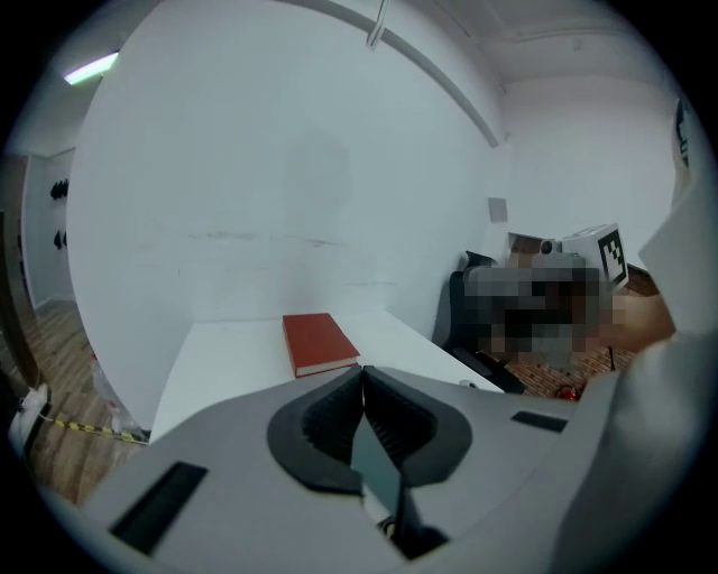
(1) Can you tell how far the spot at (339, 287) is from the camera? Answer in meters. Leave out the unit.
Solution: 0.649
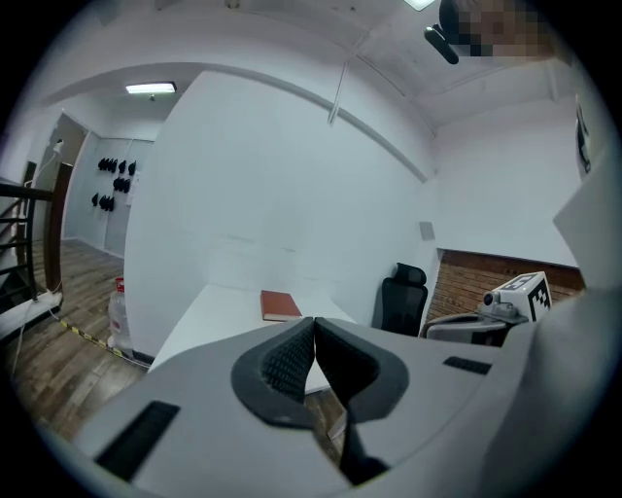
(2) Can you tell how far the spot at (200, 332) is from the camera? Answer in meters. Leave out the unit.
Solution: 0.353
